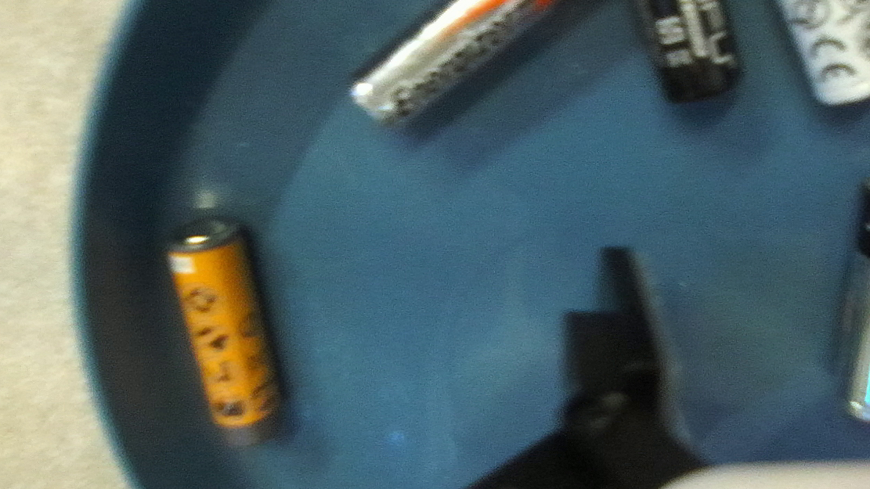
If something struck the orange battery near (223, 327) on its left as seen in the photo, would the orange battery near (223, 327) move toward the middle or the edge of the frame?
The middle
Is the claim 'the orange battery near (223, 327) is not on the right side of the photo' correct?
Yes
